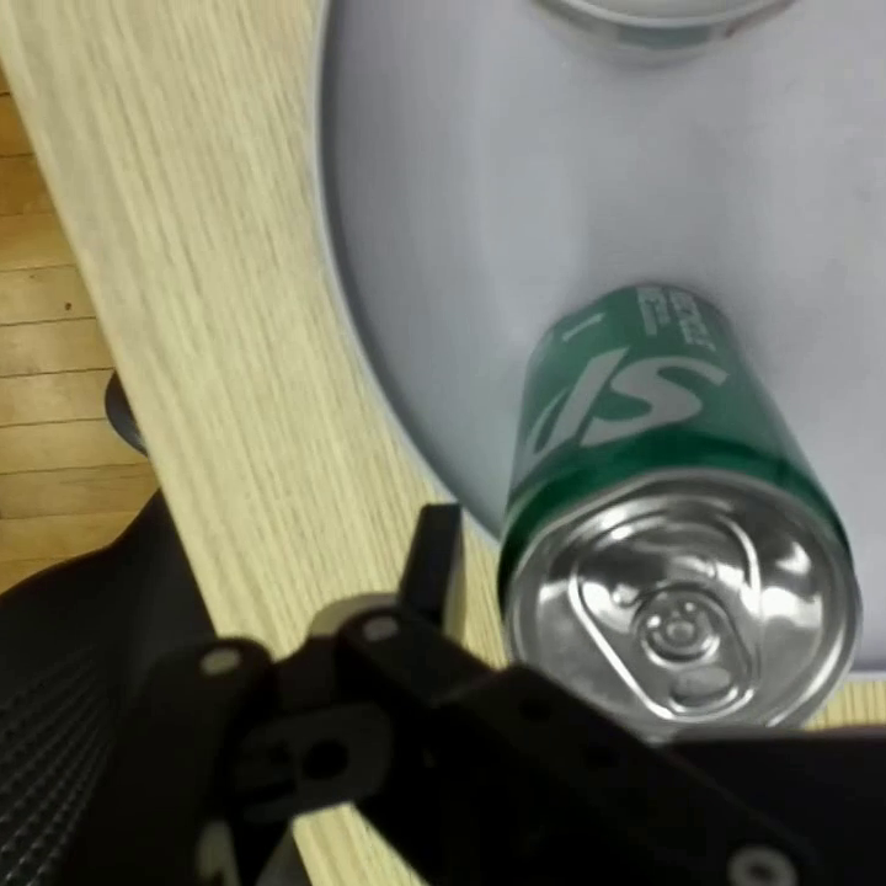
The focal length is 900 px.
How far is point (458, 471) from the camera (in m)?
0.23
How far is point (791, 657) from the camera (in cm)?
13.9
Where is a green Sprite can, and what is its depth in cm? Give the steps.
Position in the image: (679, 582)
Endpoints: (506, 529), (823, 493)
Span in pixels = sqrt((823 - 506)^2 + (529 - 493)^2) = 319 px
Physical span ≈ 4.9 cm
Depth = focal length * physical span / span in pixels = 900 * 4.9 / 319 = 13.8 cm
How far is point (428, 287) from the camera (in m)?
0.22
